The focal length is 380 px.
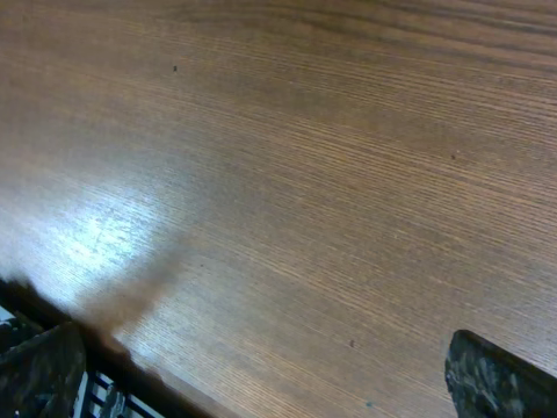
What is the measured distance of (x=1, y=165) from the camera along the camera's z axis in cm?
42.6

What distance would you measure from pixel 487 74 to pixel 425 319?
15.5 cm

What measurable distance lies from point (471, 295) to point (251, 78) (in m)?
0.21

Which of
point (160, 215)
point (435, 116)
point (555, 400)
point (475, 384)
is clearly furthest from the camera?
point (160, 215)

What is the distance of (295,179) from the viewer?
0.910 feet

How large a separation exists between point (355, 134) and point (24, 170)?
14.45 inches

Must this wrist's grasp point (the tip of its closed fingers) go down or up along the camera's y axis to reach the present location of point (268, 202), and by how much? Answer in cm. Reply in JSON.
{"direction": "up", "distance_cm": 3.9}

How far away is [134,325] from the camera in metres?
0.35

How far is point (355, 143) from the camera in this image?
0.848ft

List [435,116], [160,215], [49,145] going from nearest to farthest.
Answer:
[435,116], [160,215], [49,145]

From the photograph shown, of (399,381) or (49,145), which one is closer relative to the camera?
(399,381)

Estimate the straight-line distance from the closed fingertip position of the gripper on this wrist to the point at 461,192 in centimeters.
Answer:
18.5

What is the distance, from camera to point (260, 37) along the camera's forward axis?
0.28 metres

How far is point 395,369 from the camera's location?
254 mm

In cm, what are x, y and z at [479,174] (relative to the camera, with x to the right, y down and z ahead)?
(12.1, -2.1, 22.9)

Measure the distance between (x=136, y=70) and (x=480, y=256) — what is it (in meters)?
0.31

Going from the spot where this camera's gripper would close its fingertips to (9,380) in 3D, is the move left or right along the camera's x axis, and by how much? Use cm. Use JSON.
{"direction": "left", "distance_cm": 4.6}

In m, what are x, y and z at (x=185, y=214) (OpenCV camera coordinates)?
(-0.080, 0.004, 0.320)

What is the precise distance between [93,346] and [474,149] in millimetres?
382

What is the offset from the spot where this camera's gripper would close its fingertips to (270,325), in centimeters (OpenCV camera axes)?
(-0.3, 5.5, 19.6)

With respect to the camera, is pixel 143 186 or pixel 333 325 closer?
pixel 333 325

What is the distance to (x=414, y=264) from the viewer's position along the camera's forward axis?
0.807ft

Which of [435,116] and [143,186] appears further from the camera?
[143,186]

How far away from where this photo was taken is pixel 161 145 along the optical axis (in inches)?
12.88

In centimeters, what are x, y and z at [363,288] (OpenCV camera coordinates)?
(5.8, 5.5, 26.1)

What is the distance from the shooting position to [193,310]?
321mm

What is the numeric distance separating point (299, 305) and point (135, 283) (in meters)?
0.16
